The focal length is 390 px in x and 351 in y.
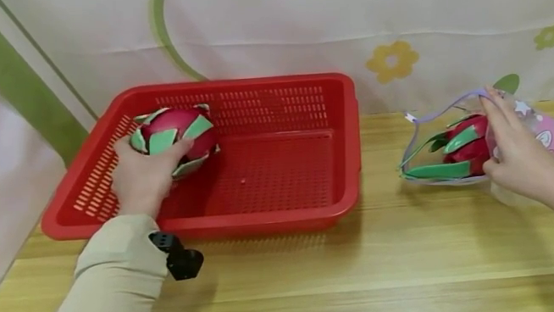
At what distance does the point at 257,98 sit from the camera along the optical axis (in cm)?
65.2

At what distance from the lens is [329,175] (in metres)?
0.583

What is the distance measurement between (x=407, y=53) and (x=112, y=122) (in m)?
0.424

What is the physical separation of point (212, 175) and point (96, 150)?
5.86 inches

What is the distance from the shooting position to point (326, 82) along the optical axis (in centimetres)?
58.0

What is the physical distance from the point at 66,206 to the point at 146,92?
20.1 cm

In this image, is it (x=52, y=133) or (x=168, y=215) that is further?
(x=52, y=133)

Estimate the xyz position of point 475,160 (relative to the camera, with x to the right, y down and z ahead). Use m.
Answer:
(0.246, 0.008, 0.453)

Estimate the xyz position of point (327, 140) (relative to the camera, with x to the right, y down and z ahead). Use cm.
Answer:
(7.9, -2.8, 62.6)

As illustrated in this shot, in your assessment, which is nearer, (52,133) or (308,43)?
(308,43)

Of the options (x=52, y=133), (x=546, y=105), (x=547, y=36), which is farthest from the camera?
(x=52, y=133)

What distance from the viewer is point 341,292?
0.466 meters

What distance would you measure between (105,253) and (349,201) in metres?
0.227

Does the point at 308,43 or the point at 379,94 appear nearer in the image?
the point at 308,43

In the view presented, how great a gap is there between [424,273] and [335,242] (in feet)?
0.400

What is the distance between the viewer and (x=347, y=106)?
52.6 centimetres

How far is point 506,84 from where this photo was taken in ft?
1.863

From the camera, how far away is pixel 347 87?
55.3 cm

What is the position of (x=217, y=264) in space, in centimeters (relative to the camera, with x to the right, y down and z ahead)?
(-6.9, 14.9, 53.6)

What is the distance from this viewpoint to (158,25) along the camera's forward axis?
568 mm

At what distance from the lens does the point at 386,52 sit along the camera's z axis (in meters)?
0.548

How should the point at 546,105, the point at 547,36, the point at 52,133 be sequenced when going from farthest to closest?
the point at 52,133 > the point at 546,105 > the point at 547,36

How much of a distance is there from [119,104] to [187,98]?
8.7 cm
